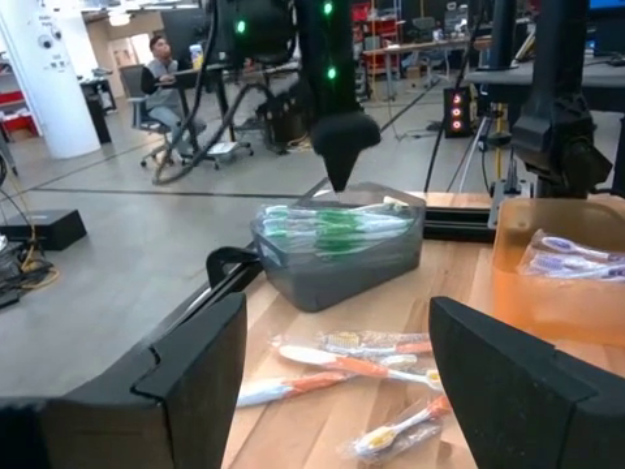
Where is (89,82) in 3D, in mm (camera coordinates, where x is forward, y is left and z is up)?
(5569, 3005, 2043)

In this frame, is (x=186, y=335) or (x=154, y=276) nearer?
(x=186, y=335)

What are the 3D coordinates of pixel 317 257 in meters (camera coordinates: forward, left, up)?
(0.478, -0.005, -0.026)

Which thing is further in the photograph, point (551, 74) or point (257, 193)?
point (257, 193)

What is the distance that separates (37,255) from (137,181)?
164.0 cm

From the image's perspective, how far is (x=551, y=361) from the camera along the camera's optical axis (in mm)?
70

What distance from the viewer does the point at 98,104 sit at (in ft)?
18.529

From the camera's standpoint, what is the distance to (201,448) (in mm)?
73

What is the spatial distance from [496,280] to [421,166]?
3233 mm

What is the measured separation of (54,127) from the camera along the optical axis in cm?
514.8

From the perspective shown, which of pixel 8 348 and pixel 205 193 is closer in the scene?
pixel 8 348

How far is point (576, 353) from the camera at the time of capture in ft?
1.214

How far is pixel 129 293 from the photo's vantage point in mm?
2286

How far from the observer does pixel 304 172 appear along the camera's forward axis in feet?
12.456

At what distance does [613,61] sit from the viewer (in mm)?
803

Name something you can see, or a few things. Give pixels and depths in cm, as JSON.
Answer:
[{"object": "grey tray", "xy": [339, 265], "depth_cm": 48.5}]

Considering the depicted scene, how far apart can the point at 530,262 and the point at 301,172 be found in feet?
11.223

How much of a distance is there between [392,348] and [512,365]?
1.130ft
